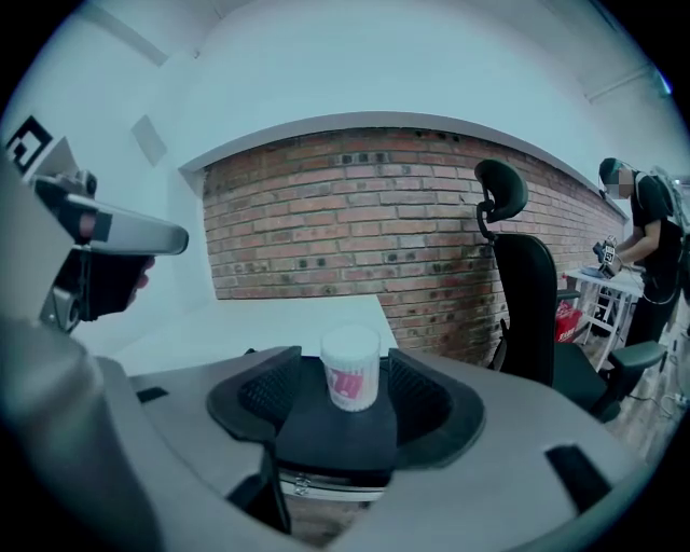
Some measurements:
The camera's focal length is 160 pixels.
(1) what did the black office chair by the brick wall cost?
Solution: Can't tell the chair's price from a photo.
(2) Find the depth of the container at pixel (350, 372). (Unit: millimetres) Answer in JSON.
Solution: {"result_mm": 129}
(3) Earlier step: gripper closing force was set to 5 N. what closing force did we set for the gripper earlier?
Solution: 5 N
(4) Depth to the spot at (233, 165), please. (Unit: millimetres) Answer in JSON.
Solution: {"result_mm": 603}
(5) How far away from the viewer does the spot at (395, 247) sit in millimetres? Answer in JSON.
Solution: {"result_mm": 635}
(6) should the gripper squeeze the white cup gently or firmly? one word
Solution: Gently
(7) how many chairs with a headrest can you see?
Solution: Just one
